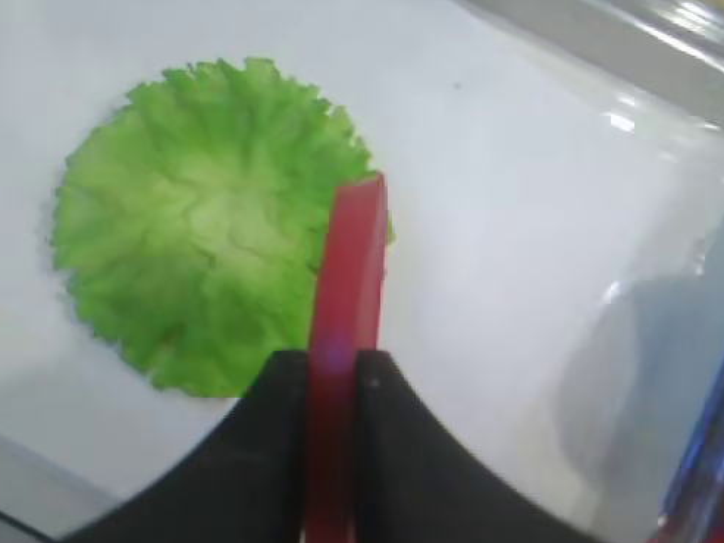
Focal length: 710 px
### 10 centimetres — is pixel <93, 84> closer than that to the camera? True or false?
false

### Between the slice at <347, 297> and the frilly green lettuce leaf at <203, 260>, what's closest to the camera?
the slice

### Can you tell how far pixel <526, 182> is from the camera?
28.0 centimetres

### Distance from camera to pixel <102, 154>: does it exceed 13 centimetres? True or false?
true

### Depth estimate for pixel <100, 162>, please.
24.6 centimetres

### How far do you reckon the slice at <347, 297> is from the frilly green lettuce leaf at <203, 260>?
14.2 centimetres

